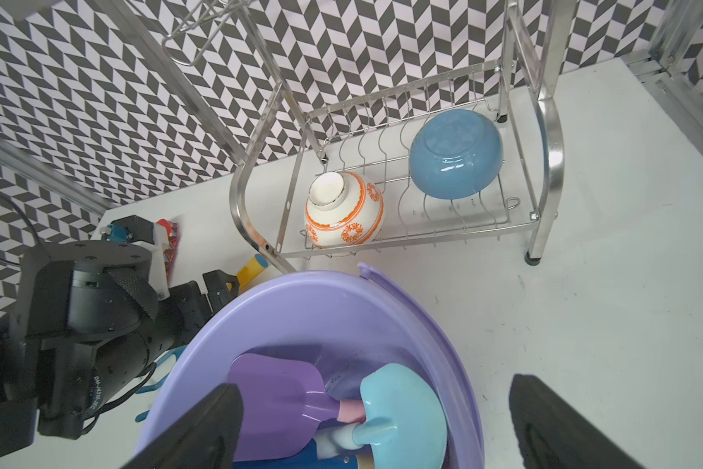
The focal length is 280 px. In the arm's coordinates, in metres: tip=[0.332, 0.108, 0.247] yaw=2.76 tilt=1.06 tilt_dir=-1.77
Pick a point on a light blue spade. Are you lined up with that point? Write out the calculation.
Light blue spade: at (403, 407)
Spot straight below the gripper: (415, 409)
Offset right in the picture ≈ -0.009 m
Offset up in the picture ≈ 0.001 m
Picture right, in the arm's axes = (cos(yaw), sin(yaw)) = (cos(2.76), sin(2.76)) = (-0.928, 0.372)
Picture up, in the arm's axes = (-sin(yaw), cos(yaw)) = (-0.372, -0.928)
Move = offset right × picture right + offset up × picture up = -0.009 × (-0.928, 0.372) + 0.001 × (-0.372, -0.928) = (0.008, -0.004) m
Target = tip + move = (0.332, 0.108) + (0.008, -0.004) = (0.340, 0.104) m
Length of the move = √(0.008² + (-0.004)²) = 0.009 m
Lined up (within 0.02 m)? 0.009 < 0.02, so yes
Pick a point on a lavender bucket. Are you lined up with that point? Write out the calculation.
Lavender bucket: at (326, 308)
Spot straight below the gripper: (415, 409)
Offset right in the picture ≈ -0.060 m
Offset up in the picture ≈ 0.064 m
Picture right, in the arm's axes = (cos(yaw), sin(yaw)) = (cos(2.76), sin(2.76)) = (-0.928, 0.372)
Picture up, in the arm's axes = (-sin(yaw), cos(yaw)) = (-0.372, -0.928)
Move = offset right × picture right + offset up × picture up = -0.060 × (-0.928, 0.372) + 0.064 × (-0.372, -0.928) = (0.032, -0.082) m
Target = tip + move = (0.332, 0.108) + (0.032, -0.082) = (0.364, 0.026) m
Length of the move = √(0.032² + (-0.082)²) = 0.088 m
Lined up (within 0.02 m)? 0.088 ≥ 0.02, so no
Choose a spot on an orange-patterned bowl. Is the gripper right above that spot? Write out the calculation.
Orange-patterned bowl: at (343, 212)
Spot straight below the gripper: (415, 409)
Offset right in the picture ≈ -0.064 m
Offset up in the picture ≈ 0.181 m
Picture right, in the arm's axes = (cos(yaw), sin(yaw)) = (cos(2.76), sin(2.76)) = (-0.928, 0.372)
Picture up, in the arm's axes = (-sin(yaw), cos(yaw)) = (-0.372, -0.928)
Move = offset right × picture right + offset up × picture up = -0.064 × (-0.928, 0.372) + 0.181 × (-0.372, -0.928) = (-0.008, -0.192) m
Target = tip + move = (0.332, 0.108) + (-0.008, -0.192) = (0.324, -0.084) m
Length of the move = √((-0.008)² + (-0.192)²) = 0.192 m
Lined up (within 0.02 m)? 0.192 ≥ 0.02, so no
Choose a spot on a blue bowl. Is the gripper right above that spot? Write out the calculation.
Blue bowl: at (454, 155)
Spot straight below the gripper: (415, 409)
Offset right in the picture ≈ 0.066 m
Offset up in the picture ≈ 0.226 m
Picture right, in the arm's axes = (cos(yaw), sin(yaw)) = (cos(2.76), sin(2.76)) = (-0.928, 0.372)
Picture up, in the arm's axes = (-sin(yaw), cos(yaw)) = (-0.372, -0.928)
Move = offset right × picture right + offset up × picture up = 0.066 × (-0.928, 0.372) + 0.226 × (-0.372, -0.928) = (-0.145, -0.185) m
Target = tip + move = (0.332, 0.108) + (-0.145, -0.185) = (0.187, -0.077) m
Length of the move = √((-0.145)² + (-0.185)²) = 0.235 m
Lined up (within 0.02 m)? 0.235 ≥ 0.02, so no
